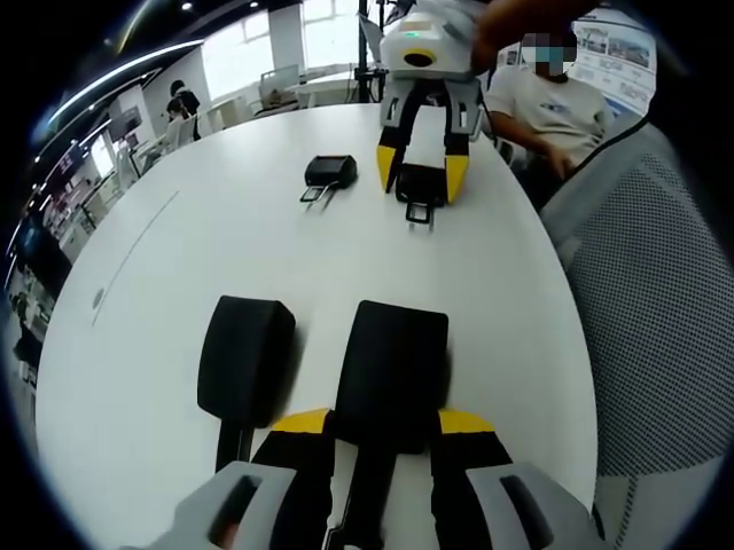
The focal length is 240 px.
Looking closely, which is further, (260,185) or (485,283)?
(260,185)

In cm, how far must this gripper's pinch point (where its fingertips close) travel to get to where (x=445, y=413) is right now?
3.4

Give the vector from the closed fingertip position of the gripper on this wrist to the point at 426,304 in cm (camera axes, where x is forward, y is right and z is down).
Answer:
(4.7, 2.8, -5.3)

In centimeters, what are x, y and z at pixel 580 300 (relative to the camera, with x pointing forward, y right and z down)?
(17.2, 19.1, 0.5)

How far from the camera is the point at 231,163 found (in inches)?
13.20

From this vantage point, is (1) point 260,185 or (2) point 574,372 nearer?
(2) point 574,372

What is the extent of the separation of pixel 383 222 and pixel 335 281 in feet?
0.245

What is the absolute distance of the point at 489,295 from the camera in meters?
0.166

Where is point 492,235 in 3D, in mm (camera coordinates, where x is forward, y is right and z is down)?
(202, 105, -55)

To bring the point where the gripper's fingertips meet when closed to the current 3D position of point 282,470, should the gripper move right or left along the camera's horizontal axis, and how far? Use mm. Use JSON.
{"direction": "left", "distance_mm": 34}

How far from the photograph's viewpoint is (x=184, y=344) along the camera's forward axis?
0.472 feet

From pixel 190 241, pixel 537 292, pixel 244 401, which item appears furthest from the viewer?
pixel 190 241

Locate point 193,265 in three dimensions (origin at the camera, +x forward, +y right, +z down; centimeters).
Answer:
(19.1, -18.7, -3.1)

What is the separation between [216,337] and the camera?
11.5cm

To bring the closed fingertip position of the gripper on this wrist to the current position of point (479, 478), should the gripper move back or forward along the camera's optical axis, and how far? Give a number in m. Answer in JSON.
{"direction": "back", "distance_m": 0.063}

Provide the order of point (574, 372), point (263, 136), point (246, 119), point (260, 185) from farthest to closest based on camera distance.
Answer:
point (246, 119) → point (263, 136) → point (260, 185) → point (574, 372)

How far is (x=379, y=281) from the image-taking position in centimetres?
17.4

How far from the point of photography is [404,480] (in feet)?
0.330

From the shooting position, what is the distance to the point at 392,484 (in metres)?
0.099

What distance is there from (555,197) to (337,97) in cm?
237.3

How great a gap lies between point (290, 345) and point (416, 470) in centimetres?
10.5

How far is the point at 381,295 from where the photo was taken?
0.548 feet

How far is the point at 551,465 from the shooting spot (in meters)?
0.094

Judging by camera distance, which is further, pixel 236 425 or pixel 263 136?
pixel 263 136

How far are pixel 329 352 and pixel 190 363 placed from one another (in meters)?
0.111

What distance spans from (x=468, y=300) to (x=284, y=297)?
13.2cm

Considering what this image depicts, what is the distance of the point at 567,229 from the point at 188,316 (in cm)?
37.4
